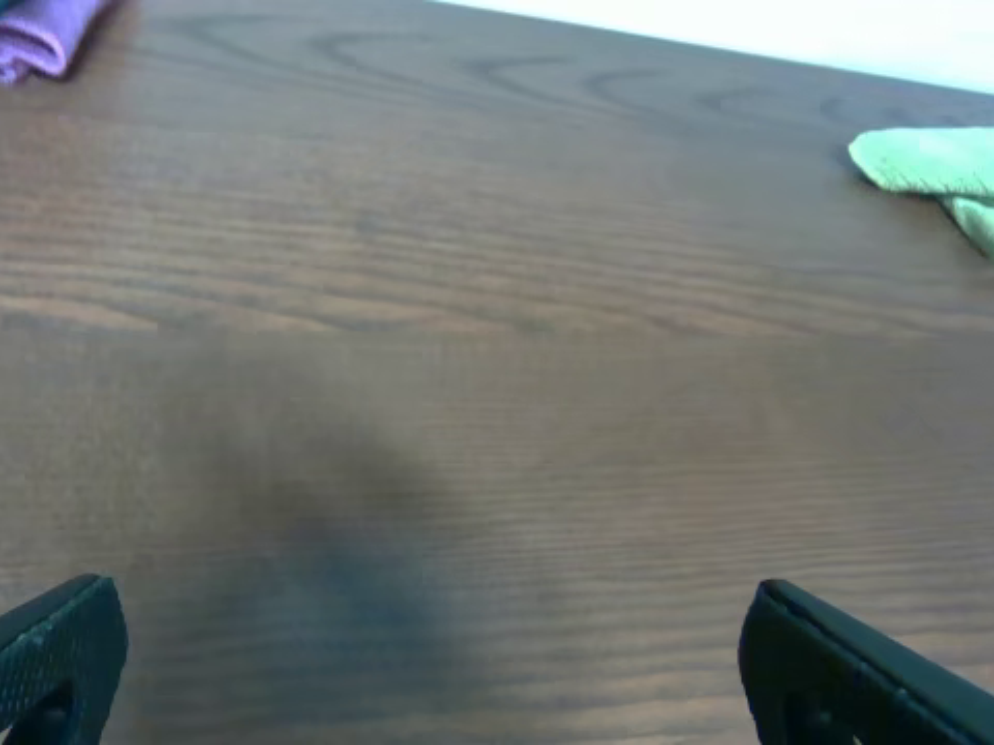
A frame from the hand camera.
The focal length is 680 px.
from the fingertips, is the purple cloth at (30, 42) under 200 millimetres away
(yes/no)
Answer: no
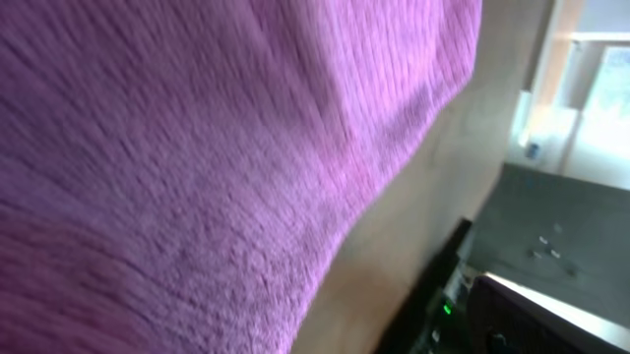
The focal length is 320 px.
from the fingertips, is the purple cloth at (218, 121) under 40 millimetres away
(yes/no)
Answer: no
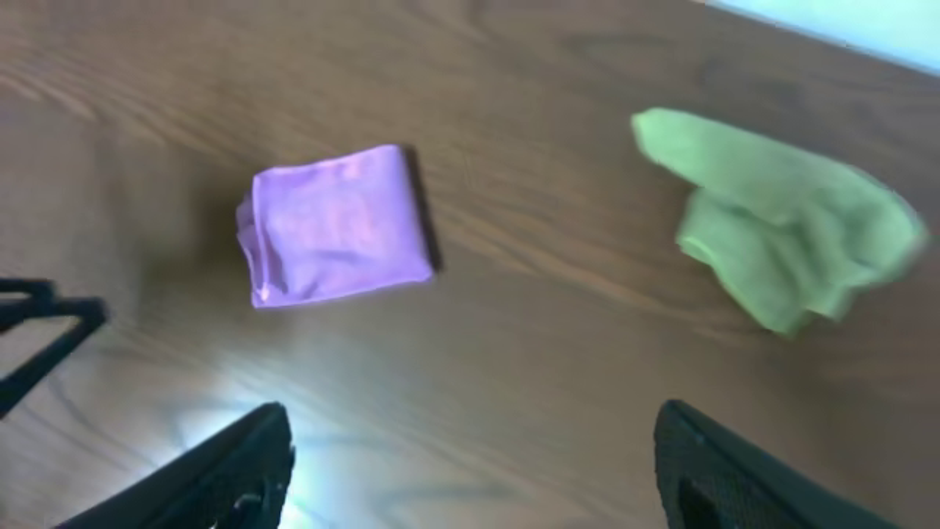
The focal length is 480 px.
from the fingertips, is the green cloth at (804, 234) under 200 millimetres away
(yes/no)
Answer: no
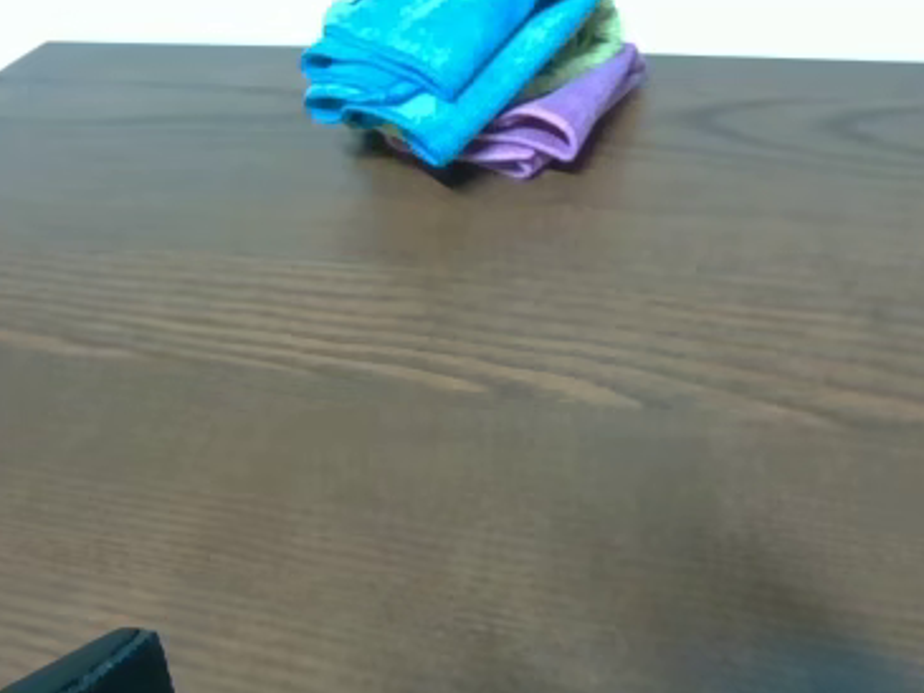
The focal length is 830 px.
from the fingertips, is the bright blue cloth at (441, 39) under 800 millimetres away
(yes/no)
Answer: yes
